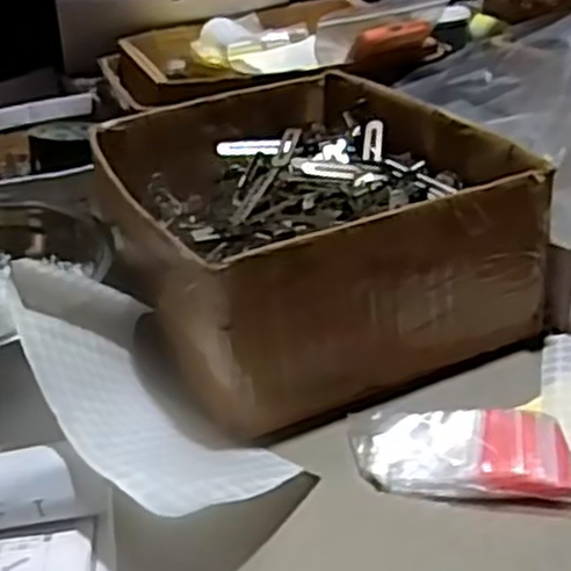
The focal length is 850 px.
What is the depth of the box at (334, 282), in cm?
66.7
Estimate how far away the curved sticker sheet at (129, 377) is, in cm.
51.1
